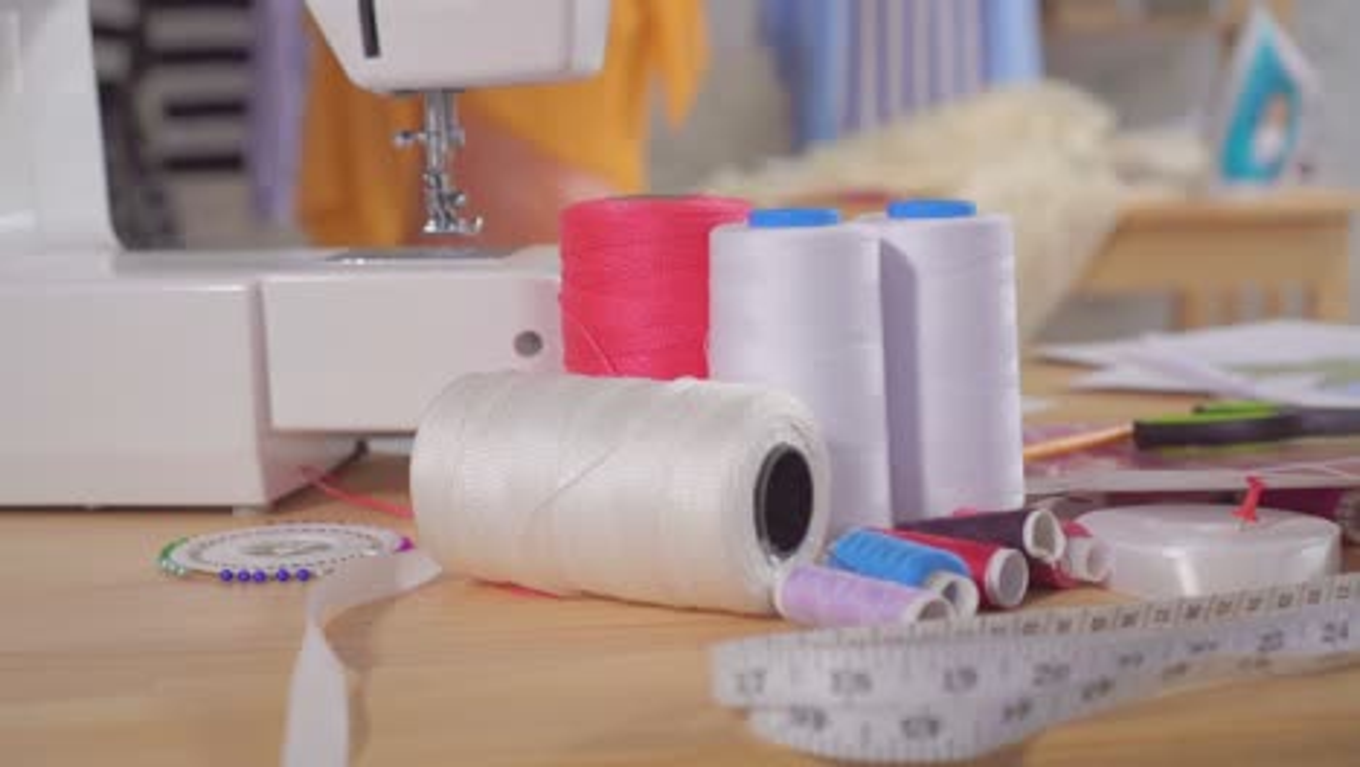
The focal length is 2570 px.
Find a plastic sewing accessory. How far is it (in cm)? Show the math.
Position in the image: (277, 550)
Endpoints: (161, 562), (408, 541)
Size in pixels = sqrt((408 - 161)**2 + (562 - 541)**2) = 248 px
Actual size ~ 7.8 cm
Depth = focal length * actual size / size in pixels = 2570 * 7.8 / 248 = 80.8 cm
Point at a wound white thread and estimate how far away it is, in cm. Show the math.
Position in the image: (620, 486)
Endpoints: (411, 475), (826, 501)
Size in pixels = sqrt((826 - 411)**2 + (501 - 475)**2) = 416 px
Actual size ~ 11.7 cm
Depth = focal length * actual size / size in pixels = 2570 * 11.7 / 416 = 72.3 cm
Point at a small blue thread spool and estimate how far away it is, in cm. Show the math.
Position in the image: (908, 565)
Endpoints: (832, 544), (977, 594)
Size in pixels = sqrt((977 - 832)**2 + (594 - 544)**2) = 153 px
Actual size ~ 4.2 cm
Depth = focal length * actual size / size in pixels = 2570 * 4.2 / 153 = 70.5 cm
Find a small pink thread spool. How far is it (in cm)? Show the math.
Position in the image: (852, 599)
Endpoints: (777, 591), (951, 608)
Size in pixels = sqrt((951 - 777)**2 + (608 - 591)**2) = 175 px
Actual size ~ 4.7 cm
Depth = focal length * actual size / size in pixels = 2570 * 4.7 / 175 = 69.0 cm
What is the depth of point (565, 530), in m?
0.726
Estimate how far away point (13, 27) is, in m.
0.964
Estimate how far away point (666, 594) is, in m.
0.723
